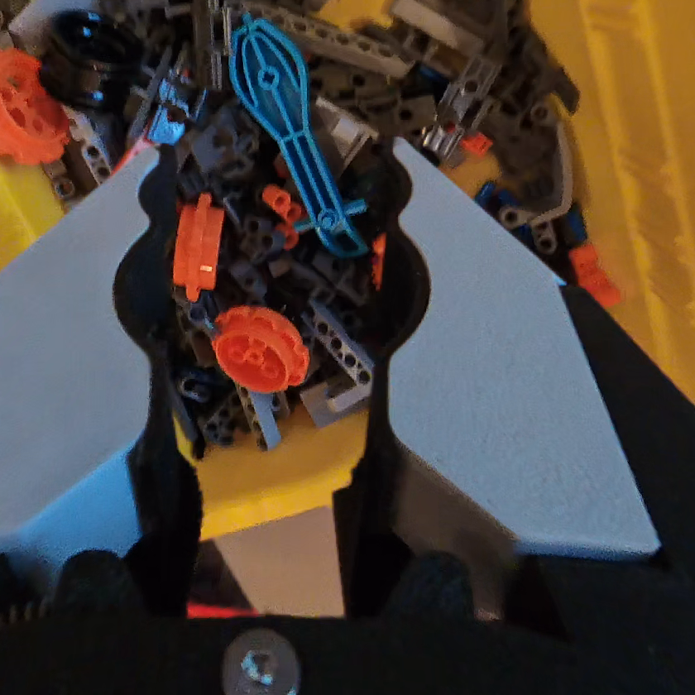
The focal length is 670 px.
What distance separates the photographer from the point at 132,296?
9.3 cm

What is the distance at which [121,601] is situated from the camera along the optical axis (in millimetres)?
62

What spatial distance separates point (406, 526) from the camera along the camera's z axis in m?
0.079

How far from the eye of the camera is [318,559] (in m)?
0.368

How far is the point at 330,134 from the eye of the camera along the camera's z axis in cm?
22.7

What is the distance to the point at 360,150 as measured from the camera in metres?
0.237

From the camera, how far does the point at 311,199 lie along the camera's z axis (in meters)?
0.234
